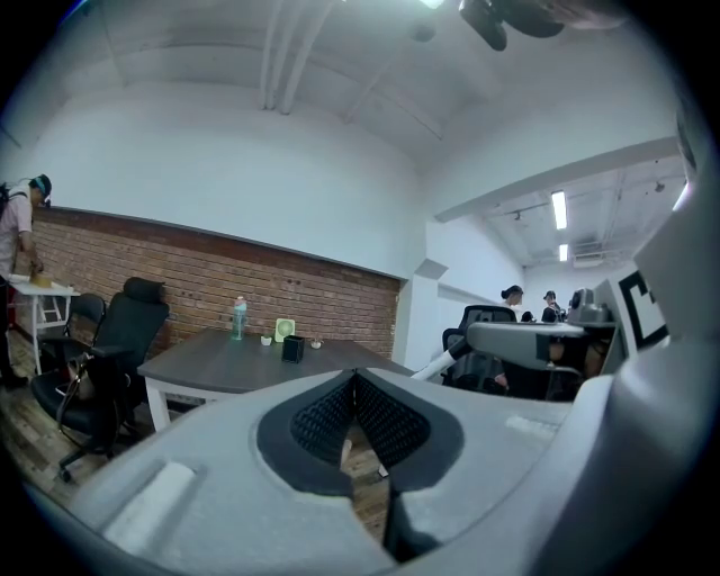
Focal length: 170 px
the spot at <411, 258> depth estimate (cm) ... 173
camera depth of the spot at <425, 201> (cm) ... 188
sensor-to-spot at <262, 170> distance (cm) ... 111
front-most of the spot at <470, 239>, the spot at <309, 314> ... spot at <309, 314>
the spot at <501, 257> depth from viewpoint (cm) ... 324
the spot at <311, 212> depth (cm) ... 130
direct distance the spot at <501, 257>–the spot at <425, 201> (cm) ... 285
